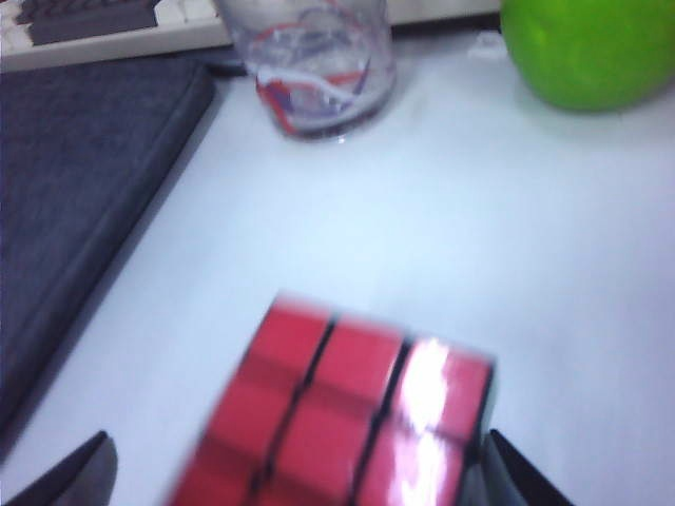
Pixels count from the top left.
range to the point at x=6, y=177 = 26.3 cm
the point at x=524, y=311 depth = 16.4 cm
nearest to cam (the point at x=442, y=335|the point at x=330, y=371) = the point at x=330, y=371
